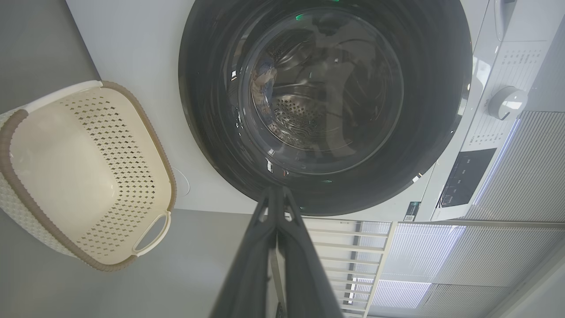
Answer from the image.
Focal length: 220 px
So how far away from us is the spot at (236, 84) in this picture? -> 0.374 metres
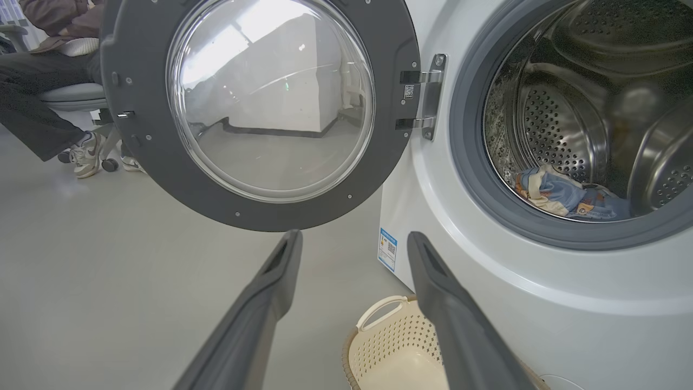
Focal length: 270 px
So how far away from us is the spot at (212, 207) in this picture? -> 0.423 metres
